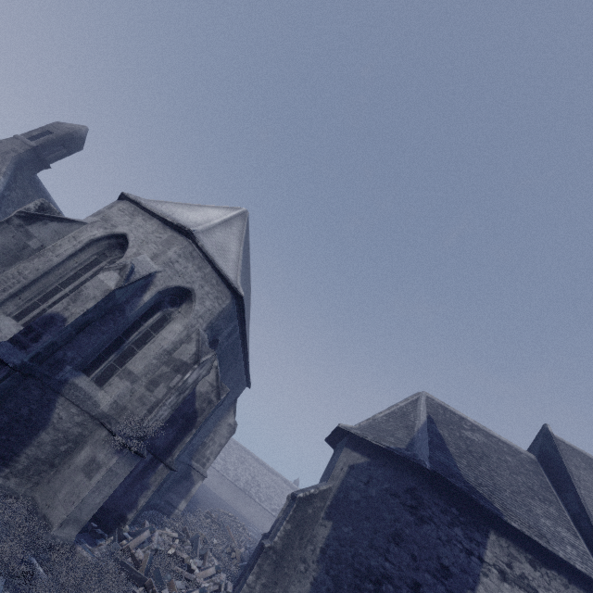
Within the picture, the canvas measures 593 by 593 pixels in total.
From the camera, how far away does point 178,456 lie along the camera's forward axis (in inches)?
402

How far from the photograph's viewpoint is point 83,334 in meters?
7.55

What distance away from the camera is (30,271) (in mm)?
7992

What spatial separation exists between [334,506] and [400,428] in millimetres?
4182

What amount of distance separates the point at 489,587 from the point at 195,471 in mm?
13296

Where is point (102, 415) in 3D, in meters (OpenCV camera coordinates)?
(-5.09, 3.12, 7.78)

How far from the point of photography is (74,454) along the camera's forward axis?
7281 mm

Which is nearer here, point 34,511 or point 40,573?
point 40,573

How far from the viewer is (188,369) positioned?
28.0 feet

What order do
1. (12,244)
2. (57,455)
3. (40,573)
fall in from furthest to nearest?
1. (12,244)
2. (57,455)
3. (40,573)

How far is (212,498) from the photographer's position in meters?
41.2

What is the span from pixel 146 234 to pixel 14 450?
620 cm

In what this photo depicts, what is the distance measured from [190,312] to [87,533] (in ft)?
21.8

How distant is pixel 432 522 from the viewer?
393 inches

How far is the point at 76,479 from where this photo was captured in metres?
6.80

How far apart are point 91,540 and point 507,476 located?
14.8 metres

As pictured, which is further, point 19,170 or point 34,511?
point 19,170

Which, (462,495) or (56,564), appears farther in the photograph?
(462,495)

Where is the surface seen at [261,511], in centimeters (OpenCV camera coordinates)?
(-601, 3724, 5125)

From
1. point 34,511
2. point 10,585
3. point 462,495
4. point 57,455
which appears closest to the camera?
point 10,585

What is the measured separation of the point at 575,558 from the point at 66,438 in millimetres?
15595

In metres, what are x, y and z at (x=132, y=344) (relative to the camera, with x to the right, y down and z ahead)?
(-4.83, 1.41, 8.76)

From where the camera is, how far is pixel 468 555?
9562mm
